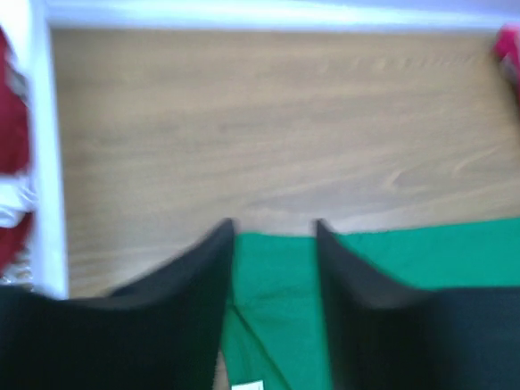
Q1. How much more forward travel do the fingers need to be level with the green fabric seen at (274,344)?
A1. About 9 millimetres along the axis.

